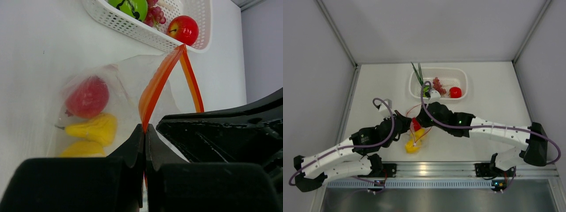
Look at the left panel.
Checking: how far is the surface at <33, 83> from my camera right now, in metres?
0.292 m
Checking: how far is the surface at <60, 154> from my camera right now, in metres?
0.285 m
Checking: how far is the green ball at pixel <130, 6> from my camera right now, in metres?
0.329 m
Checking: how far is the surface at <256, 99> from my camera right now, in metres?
0.725 m
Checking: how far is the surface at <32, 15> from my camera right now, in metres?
0.301 m
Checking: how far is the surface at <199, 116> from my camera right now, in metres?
0.153 m
